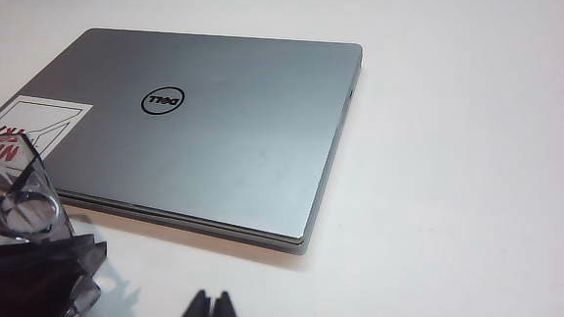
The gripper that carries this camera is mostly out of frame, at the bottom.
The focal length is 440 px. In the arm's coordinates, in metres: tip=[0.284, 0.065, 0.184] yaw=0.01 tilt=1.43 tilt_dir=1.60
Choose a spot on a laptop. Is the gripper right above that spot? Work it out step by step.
Laptop: pixel (201, 132)
Spot straight below the gripper: below the picture
Offset right in the picture ≈ -0.057 m
Offset up in the picture ≈ 0.232 m
Picture right, in the arm's axes = (cos(yaw), sin(yaw)) = (cos(0.01), sin(0.01)) = (1.000, 0.010)
Picture up, in the arm's axes = (-sin(yaw), cos(yaw)) = (-0.010, 1.000)
Move = offset right · picture right + offset up · picture up = -0.057 · (1.000, 0.010) + 0.232 · (-0.010, 1.000) = (-0.059, 0.231) m
New position = tip + move = (0.284, 0.065) + (-0.059, 0.231) = (0.225, 0.296) m
Length of the move = √((-0.059)² + 0.231²) = 0.238 m
Lined up (within 0.02 m)? 0.238 ≥ 0.02, so no
